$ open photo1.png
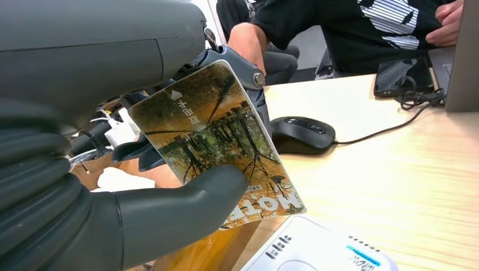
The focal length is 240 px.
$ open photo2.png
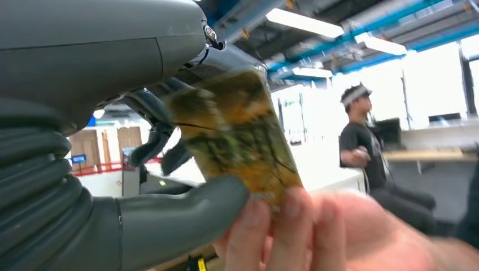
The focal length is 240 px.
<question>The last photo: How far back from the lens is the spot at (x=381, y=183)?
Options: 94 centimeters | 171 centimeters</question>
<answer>171 centimeters</answer>
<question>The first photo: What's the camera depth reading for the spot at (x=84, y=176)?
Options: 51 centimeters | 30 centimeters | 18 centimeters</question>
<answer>30 centimeters</answer>
